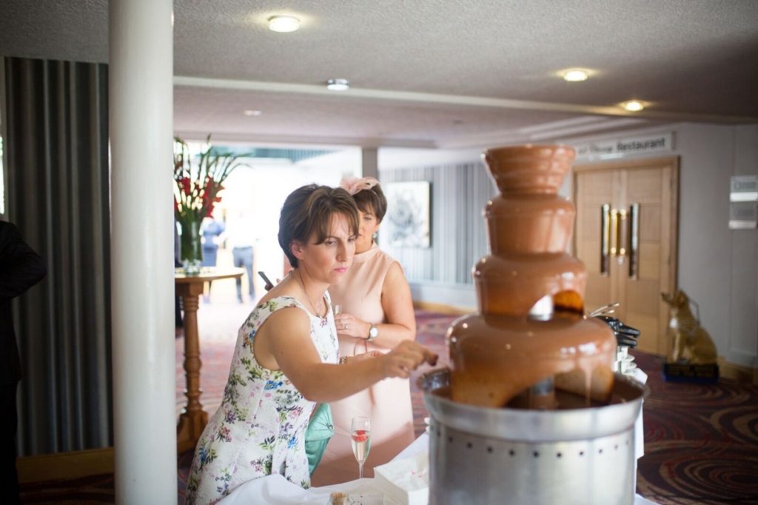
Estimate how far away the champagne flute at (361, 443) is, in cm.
187.6
